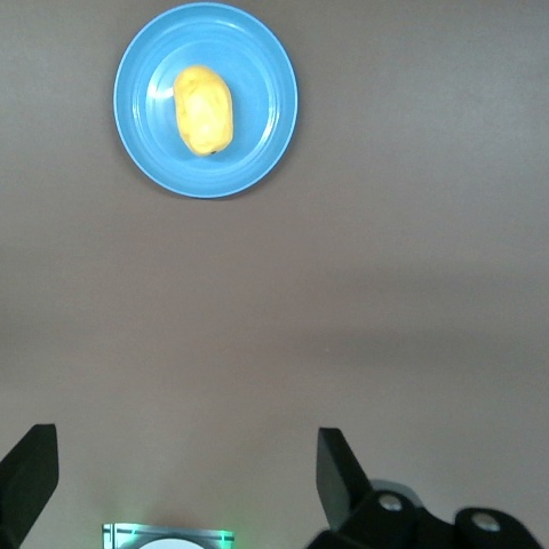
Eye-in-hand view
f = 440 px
<question>How far forward is the potato @ column 204, row 110, measured from the fingertips along where the gripper points?</question>
<answer>0.312 m.</answer>
